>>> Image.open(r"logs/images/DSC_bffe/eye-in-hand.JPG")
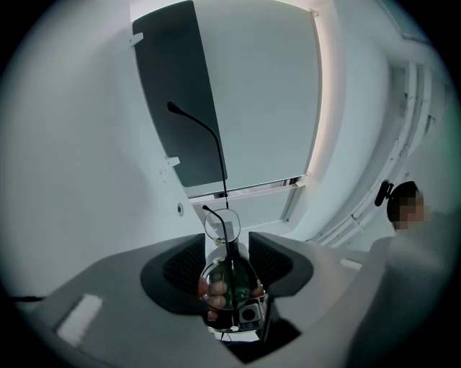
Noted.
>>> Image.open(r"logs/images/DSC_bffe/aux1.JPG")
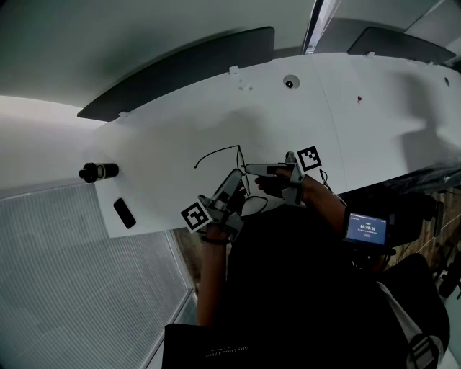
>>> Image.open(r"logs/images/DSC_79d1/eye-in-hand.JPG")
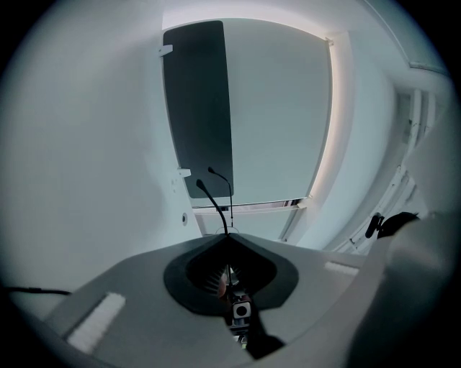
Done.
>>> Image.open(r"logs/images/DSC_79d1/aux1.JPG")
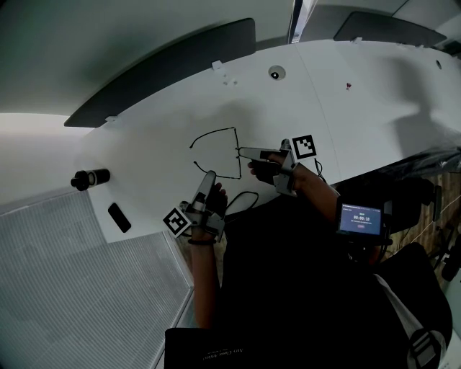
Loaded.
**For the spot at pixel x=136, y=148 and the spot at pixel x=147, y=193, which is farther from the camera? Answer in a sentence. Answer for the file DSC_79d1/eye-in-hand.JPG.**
For the spot at pixel x=136, y=148 versus the spot at pixel x=147, y=193, the deeper object is the spot at pixel x=147, y=193.

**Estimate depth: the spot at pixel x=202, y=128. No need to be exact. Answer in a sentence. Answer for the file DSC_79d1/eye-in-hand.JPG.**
Along the camera's viewing axis, the spot at pixel x=202, y=128 is 39 cm out.

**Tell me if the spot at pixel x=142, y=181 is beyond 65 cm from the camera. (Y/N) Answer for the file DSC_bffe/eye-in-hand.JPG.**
N.

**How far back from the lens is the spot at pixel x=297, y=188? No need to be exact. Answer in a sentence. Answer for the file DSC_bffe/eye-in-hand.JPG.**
From the lens, the spot at pixel x=297, y=188 is about 98 cm away.

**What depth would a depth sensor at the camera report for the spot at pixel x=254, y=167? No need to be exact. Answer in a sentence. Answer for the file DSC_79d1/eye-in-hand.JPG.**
The distance between the lens and the spot at pixel x=254, y=167 is 66 cm.

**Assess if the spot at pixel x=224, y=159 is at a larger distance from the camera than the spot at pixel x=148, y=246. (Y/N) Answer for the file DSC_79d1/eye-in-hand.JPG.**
Y.

